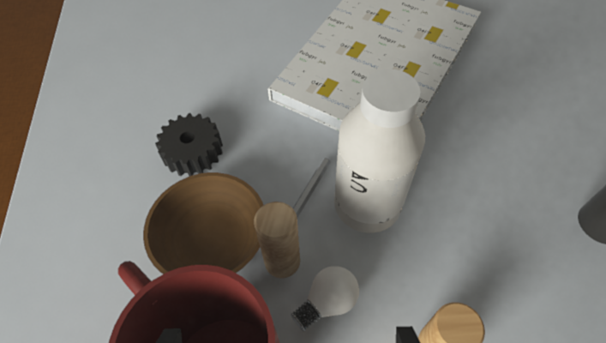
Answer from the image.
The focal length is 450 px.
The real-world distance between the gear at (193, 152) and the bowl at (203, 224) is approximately 57 mm.
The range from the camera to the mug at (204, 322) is 281 mm.
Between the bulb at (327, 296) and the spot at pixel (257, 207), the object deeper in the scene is the spot at pixel (257, 207).
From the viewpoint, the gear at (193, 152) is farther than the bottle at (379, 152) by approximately 96 mm.
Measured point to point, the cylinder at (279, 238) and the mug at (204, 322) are 81 mm apart.
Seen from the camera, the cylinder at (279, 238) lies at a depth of 252 mm.
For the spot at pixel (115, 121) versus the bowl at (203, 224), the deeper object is the spot at pixel (115, 121).
